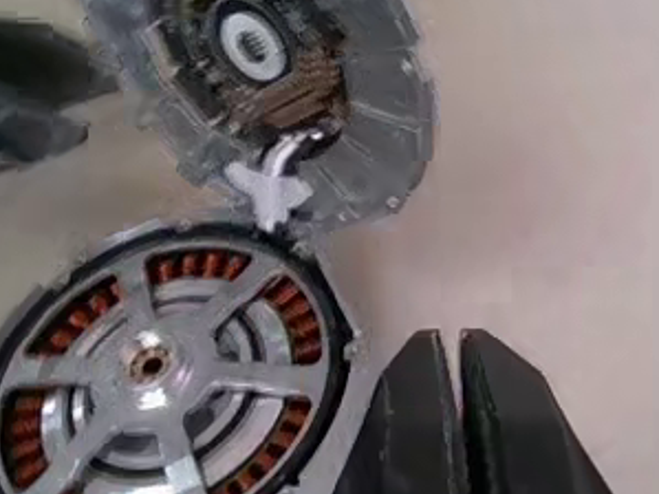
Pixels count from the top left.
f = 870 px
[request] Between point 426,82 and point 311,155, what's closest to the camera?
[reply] Point 426,82.
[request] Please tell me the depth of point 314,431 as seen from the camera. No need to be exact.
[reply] 177 mm.
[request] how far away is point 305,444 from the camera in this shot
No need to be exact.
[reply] 176 mm.
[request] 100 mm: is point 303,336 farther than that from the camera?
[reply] Yes.
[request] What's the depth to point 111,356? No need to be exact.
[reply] 201 mm.
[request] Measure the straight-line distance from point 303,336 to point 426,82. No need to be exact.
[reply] 62 mm.
